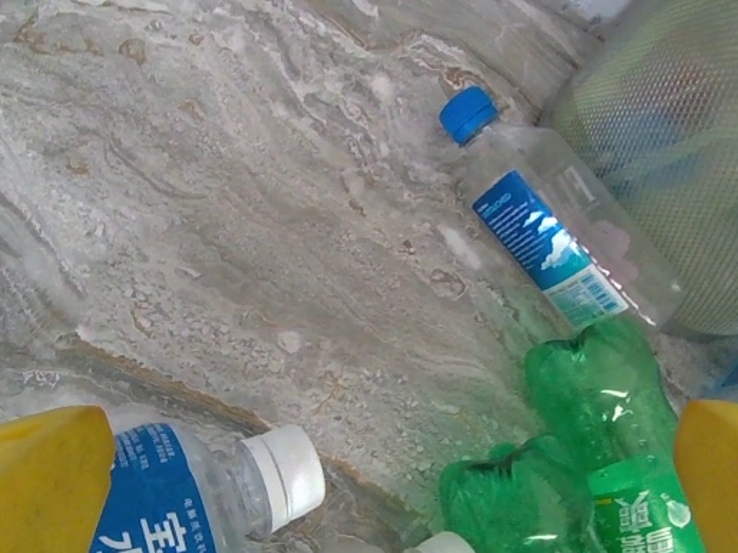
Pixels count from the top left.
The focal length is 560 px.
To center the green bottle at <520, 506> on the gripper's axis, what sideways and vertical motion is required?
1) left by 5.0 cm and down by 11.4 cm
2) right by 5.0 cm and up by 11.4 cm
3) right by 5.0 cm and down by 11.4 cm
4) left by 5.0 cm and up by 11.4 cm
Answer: 3
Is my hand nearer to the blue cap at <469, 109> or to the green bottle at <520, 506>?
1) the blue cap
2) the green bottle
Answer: 2
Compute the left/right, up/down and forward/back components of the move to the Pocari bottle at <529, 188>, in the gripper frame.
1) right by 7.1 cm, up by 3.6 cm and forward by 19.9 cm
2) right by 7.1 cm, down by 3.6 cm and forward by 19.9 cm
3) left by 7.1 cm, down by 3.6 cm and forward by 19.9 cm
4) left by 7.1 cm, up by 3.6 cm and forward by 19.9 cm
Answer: 2
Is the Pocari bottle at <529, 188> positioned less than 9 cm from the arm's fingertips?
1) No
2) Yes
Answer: 1
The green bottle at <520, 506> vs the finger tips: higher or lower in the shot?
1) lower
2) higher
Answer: 1
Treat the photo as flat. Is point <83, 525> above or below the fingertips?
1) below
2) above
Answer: 1
